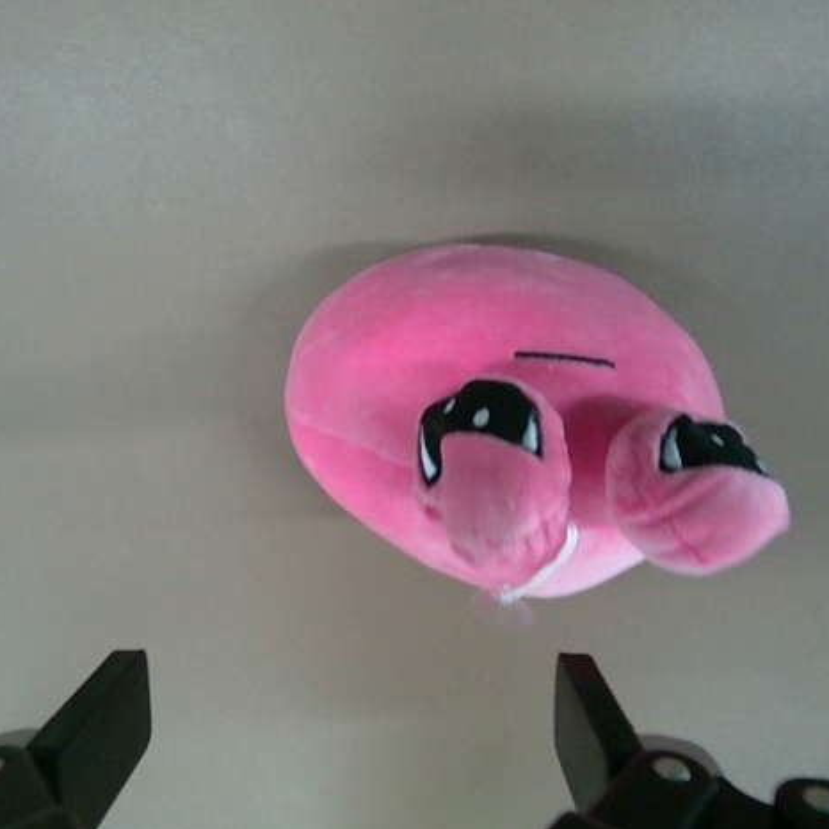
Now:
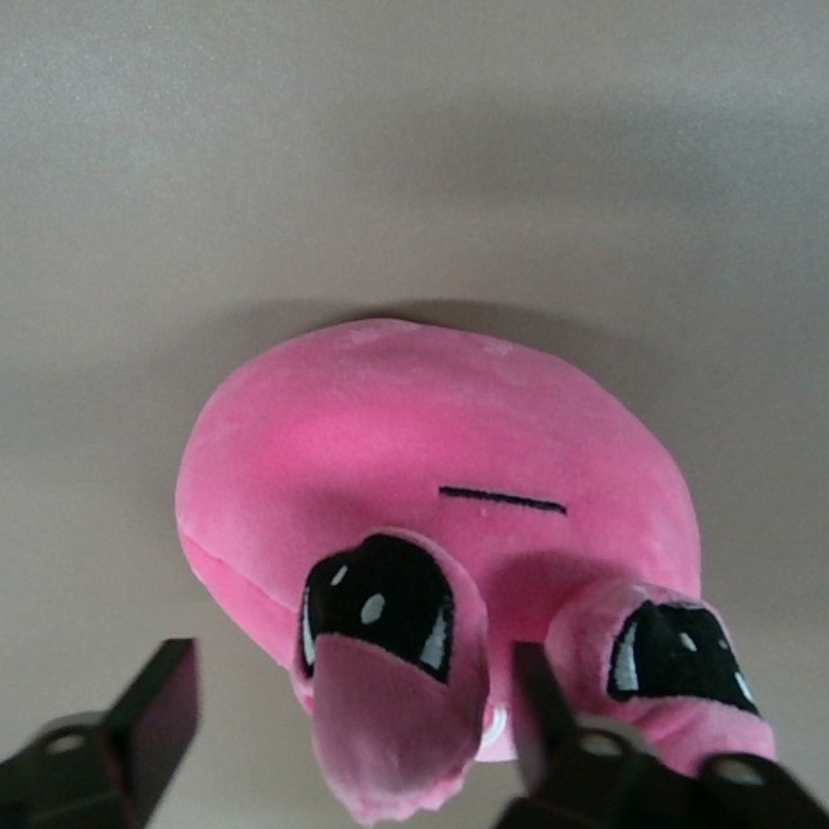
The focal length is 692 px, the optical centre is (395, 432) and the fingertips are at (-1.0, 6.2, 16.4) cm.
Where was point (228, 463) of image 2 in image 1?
[337, 357]
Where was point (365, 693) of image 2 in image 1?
[486, 463]
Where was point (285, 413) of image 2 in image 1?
[382, 312]
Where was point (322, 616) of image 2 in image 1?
[442, 430]
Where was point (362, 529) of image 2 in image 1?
[459, 382]
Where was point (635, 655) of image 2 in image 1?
[678, 445]
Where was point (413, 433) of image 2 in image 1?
[490, 313]
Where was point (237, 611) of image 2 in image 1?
[349, 480]
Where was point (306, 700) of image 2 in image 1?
[427, 510]
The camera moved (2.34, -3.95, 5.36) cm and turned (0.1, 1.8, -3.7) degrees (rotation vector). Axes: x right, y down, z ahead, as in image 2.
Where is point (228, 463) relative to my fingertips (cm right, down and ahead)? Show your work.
Match in image 1: (337, 357)
Lens distortion: small
Corrected for the turn = (337, 357) rotated by (-0.1, -1.8, 3.7) degrees = (320, 354)
Parallax in y = 354 - 463 = -109 px
Pixels from centre = 354 - 432 = -78 px
Depth = (focal length * move down - pixels from centre * move ahead) / parallax = (692 * (-3.95) - (-78) * 5.36) / (-109) = (-2733.4 - (-418.08)) / (-109) = -2315.32 / (-109) = 21.2 cm
Right of the camera = (x - centre x) * depth / focal length = (228 - 395) * 21.2 / 692 = -5.1 cm
Down from the camera = (y - centre y) * depth / focal length = (463 - 432) * 21.2 / 692 = 0.9 cm
From the fingertips = (right, down, depth) - fingertips = (-5.1, 0.9, 21.2) - (-1.0, 6.2, 16.4) = (-4.1, -5.3, 4.8) cm
Between the fingers? no
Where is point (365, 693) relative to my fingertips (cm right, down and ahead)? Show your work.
Match in image 1: (486, 463)
Lens distortion: small
Corrected for the turn = (486, 463) rotated by (-0.1, -1.8, 3.7) degrees = (462, 469)
Parallax in y = 469 - 693 = -224 px
Pixels from centre = 469 - 432 = 37 px
Depth = (focal length * move down - pixels from centre * move ahead) / parallax = (692 * (-3.95) - 37 * 5.36) / (-224) = (-2733.4 - 198.32) / (-224) = -2931.72 / (-224) = 13.1 cm
Right of the camera = (x - centre x) * depth / focal length = (365 - 395) * 13.1 / 692 = -0.6 cm
Down from the camera = (y - centre y) * depth / focal length = (693 - 432) * 13.1 / 692 = 4.9 cm
From the fingertips = (right, down, depth) - fingertips = (-0.6, 4.9, 13.1) - (-1.0, 6.2, 16.4) = (0.4, -1.3, -3.3) cm
Between the fingers? maybe
